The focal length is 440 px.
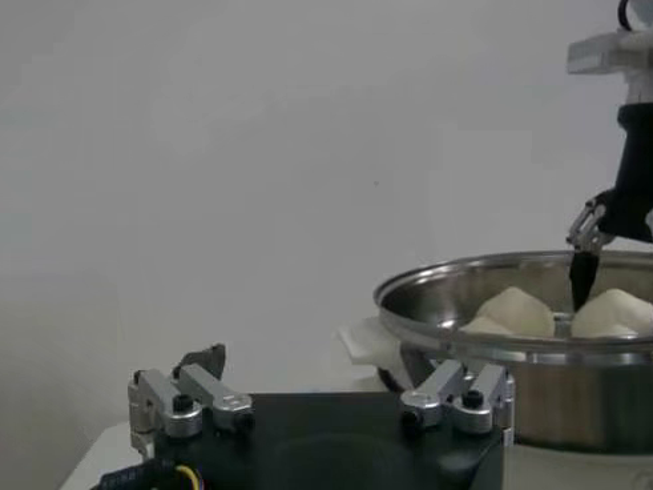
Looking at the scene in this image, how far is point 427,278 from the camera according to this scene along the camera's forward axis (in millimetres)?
510

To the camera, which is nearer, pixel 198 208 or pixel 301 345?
pixel 198 208

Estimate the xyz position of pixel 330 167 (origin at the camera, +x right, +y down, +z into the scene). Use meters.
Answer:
(0.005, -0.117, 0.665)

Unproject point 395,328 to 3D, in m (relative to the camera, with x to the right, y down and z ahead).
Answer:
(0.056, 0.068, 0.363)

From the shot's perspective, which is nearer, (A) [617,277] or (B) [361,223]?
(A) [617,277]

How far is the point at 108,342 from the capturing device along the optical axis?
649 millimetres

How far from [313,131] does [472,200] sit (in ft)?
0.89

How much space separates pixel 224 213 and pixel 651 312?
51.3cm

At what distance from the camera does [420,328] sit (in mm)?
331

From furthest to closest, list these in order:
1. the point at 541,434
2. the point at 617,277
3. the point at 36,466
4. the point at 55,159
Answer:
the point at 36,466 > the point at 55,159 > the point at 617,277 > the point at 541,434

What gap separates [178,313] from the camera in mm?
660

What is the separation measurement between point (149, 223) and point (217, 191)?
0.11 meters

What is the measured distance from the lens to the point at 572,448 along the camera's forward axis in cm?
28.1

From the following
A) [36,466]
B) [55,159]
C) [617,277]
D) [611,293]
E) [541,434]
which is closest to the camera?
[541,434]

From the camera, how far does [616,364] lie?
0.26m

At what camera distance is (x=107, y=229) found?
625mm

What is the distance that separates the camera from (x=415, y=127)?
0.68m

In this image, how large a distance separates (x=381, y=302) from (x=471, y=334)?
0.13 metres

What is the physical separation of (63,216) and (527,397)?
62.5cm

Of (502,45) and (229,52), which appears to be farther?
(502,45)

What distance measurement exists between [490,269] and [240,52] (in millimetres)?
450

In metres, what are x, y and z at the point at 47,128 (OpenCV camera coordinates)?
(-0.400, -0.167, 0.592)

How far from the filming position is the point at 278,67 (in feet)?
2.08
